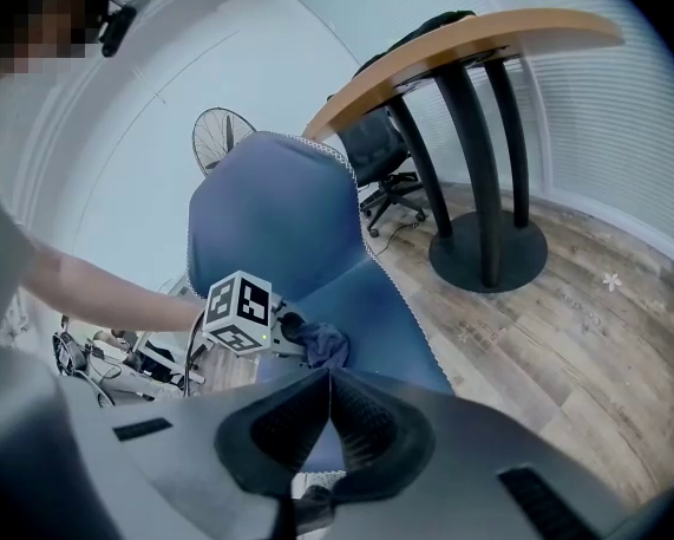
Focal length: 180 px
In this photo, does the black pedestal at (488, 252) lie less than 30cm from the point the shot was taken from? Reply YES or NO.

NO

Identify the one closer to the camera: the spot at pixel (266, 200) or the cloth at (325, 345).

The cloth at (325, 345)

The spot at pixel (407, 363) nearer to the lens than the seat at (370, 294)? Reply YES or NO.

YES

Can you tell me whether the spot at pixel (315, 278) or the spot at pixel (449, 299) is closer to the camera?

The spot at pixel (315, 278)

Can you tell how much farther the camera is from the spot at pixel (501, 264) than from the spot at pixel (371, 290) (centimeters)?

14.5cm

Tell me the distance from the camera to the spot at pixel (272, 262). Use centimeters.

40.4cm

